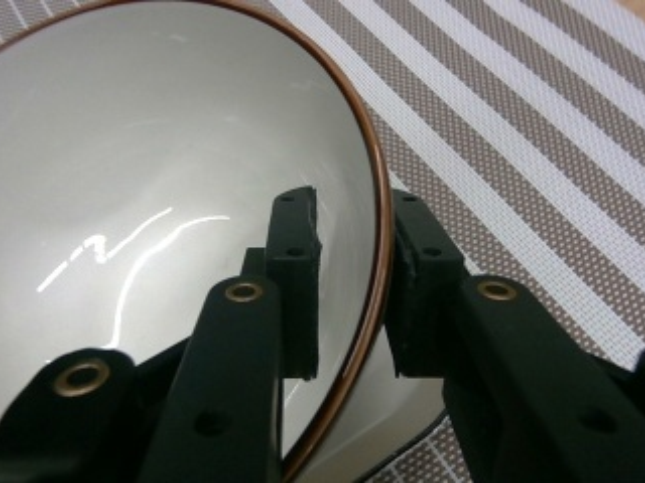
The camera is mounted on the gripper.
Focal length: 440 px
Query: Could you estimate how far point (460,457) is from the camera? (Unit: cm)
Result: Approximately 12.4cm.
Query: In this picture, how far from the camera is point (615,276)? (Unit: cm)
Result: Its depth is about 13.8cm.
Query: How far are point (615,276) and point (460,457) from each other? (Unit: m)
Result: About 0.075m apart.
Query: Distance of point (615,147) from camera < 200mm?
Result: yes
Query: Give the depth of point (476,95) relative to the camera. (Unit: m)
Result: 0.166m or so.
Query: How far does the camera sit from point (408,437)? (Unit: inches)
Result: Depth: 5.0in.
